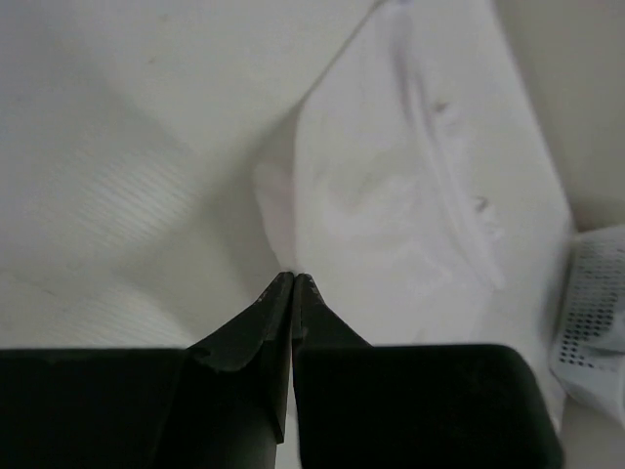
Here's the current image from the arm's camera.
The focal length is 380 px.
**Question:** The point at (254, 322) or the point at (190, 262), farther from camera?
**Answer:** point at (190, 262)

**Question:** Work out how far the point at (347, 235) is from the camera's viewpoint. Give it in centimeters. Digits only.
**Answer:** 29.3

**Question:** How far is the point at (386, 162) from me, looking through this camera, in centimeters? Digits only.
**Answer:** 32.1

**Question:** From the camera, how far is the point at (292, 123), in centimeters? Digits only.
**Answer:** 25.2

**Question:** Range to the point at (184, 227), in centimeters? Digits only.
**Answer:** 20.5

